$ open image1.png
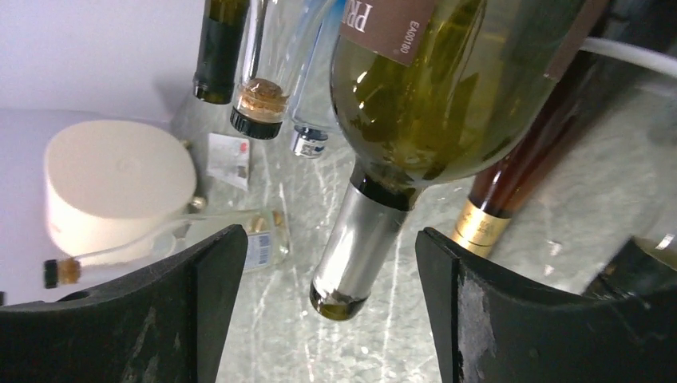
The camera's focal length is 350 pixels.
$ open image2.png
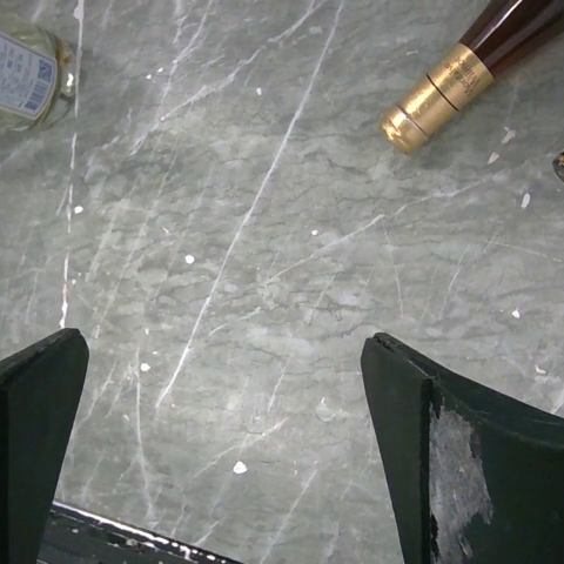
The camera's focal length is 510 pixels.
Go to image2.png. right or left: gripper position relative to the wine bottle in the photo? left
